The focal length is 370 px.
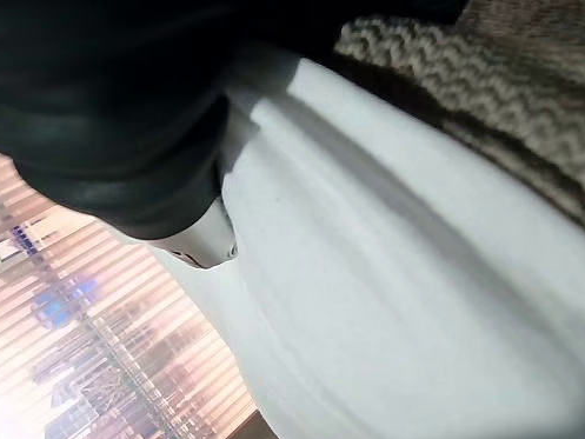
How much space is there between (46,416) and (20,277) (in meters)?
0.370

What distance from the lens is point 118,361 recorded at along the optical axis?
992 mm

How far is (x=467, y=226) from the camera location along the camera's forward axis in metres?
0.070

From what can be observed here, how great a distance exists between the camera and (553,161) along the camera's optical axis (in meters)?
0.067

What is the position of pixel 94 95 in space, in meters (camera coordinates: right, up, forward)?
(-0.036, 0.023, 0.068)

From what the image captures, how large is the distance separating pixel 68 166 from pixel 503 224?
7.9 cm

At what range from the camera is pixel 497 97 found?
0.243 feet

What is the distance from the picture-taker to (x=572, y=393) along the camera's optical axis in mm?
66

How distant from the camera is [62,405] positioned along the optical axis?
91.5cm

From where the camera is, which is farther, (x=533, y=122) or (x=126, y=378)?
(x=126, y=378)

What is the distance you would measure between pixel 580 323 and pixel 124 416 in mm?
1182

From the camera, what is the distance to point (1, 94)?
0.196ft

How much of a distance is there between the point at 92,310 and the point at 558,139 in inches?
44.30

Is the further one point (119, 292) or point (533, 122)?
point (119, 292)

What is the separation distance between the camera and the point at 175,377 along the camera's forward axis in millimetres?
1061

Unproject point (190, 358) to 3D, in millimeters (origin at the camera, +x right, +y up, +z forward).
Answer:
(-314, -426, 1091)

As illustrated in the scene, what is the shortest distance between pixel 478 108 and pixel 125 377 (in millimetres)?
1152

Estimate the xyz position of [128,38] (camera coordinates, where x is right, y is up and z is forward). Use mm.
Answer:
(-30, 33, 71)

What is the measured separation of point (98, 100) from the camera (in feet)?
0.227

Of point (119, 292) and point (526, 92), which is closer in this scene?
point (526, 92)

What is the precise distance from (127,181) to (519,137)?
0.234 ft
